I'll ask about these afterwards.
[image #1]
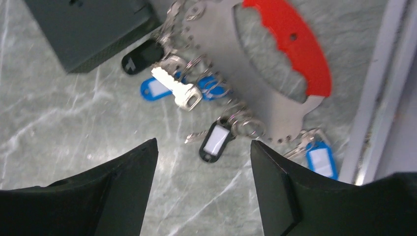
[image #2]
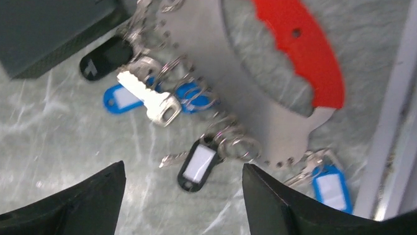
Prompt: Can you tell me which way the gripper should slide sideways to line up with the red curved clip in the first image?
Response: right

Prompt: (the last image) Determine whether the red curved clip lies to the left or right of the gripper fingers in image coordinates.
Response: right

